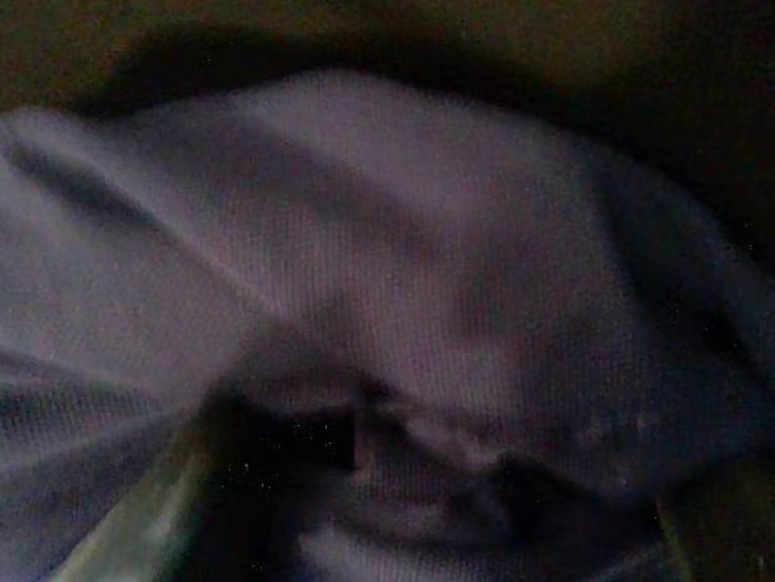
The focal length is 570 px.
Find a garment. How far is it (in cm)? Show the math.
Pixel: (298, 242)
Opposite edges: (320, 72), (407, 539)
Size in pixels = sqrt((407 - 320)^2 + (539 - 72)^2) = 475 px
Real size ≈ 6.5 cm
Depth = focal length * real size / size in pixels = 570 * 6.5 / 475 = 7.8 cm
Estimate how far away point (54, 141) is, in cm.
8.2
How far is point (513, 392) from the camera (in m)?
0.069
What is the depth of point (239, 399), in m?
0.080
